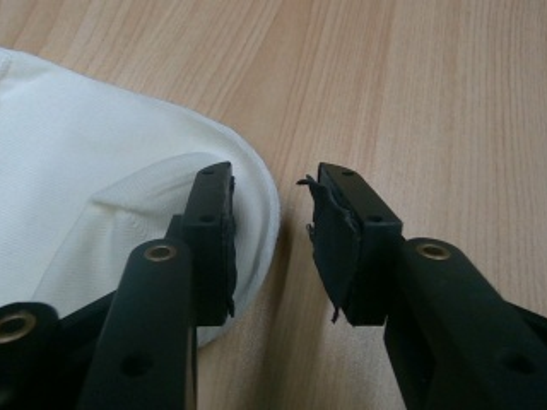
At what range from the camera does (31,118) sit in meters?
0.12

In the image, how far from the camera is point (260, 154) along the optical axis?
12.3cm

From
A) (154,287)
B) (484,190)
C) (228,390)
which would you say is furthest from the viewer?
(484,190)

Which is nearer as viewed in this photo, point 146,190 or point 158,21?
point 146,190

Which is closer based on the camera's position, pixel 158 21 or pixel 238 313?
pixel 238 313

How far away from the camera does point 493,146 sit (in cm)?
13.5

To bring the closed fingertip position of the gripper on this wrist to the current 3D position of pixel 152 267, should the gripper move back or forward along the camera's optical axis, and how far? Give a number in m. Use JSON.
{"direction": "back", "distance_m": 0.046}

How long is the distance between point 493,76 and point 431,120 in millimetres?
37

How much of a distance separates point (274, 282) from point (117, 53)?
103 mm

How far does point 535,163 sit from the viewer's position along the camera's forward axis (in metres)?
0.13

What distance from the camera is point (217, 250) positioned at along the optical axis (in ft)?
0.24

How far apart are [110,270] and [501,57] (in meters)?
0.17

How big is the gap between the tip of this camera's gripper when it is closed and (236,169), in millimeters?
19

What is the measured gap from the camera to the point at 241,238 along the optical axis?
108 mm

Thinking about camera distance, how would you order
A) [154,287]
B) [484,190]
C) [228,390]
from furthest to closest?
[484,190] → [228,390] → [154,287]

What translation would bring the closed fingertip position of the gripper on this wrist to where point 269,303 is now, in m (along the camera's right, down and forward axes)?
(-0.004, 0.025, -0.008)

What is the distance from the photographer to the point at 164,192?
10.3 centimetres

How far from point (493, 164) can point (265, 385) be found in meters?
0.10

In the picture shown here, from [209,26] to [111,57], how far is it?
0.04 meters

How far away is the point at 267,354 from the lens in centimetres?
9.8

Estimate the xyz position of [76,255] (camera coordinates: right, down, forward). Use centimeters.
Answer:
(-5.3, 1.4, 9.6)

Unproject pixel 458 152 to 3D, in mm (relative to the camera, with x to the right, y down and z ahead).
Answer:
(64, -18, 132)

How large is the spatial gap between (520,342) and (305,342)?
0.06 meters

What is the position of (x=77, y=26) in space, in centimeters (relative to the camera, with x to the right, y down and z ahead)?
(-7.6, -7.0, 13.9)

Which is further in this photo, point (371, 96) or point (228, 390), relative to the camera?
point (371, 96)

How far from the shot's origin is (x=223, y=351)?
0.10 meters

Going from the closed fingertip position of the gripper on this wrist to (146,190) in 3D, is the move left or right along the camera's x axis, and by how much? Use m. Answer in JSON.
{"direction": "left", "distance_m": 0.039}
